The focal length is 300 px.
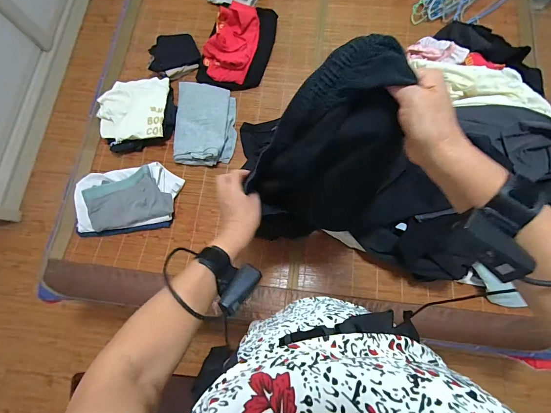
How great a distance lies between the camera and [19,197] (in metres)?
1.49

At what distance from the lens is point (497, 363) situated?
1.25m

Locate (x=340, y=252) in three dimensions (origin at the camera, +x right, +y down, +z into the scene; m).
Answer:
(0.192, 0.135, 0.880)

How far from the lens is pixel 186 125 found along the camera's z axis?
95.8cm

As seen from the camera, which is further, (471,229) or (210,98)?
(210,98)

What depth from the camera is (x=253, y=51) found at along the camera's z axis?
1.01 metres

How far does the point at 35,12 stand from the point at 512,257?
7.029ft

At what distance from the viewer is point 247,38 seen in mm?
1002

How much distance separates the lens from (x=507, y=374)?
122.4 cm

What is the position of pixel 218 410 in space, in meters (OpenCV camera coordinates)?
(-0.036, 0.131, 0.194)

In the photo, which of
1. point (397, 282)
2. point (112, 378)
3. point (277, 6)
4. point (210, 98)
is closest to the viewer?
point (112, 378)

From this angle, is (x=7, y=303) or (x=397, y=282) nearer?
(x=397, y=282)

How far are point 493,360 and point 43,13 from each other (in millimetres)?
2690

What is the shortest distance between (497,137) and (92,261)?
1102 millimetres

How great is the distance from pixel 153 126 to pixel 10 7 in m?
1.19

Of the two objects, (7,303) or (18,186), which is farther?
(18,186)

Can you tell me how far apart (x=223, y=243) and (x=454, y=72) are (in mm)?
843

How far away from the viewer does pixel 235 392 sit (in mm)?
210

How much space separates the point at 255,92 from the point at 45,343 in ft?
4.42

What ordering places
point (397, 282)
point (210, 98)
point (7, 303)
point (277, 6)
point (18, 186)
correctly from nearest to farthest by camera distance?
point (397, 282), point (210, 98), point (277, 6), point (7, 303), point (18, 186)

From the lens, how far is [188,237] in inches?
35.92

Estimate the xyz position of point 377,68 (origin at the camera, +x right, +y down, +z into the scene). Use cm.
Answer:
(10.3, -14.0, 29.7)

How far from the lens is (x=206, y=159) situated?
92.3 cm
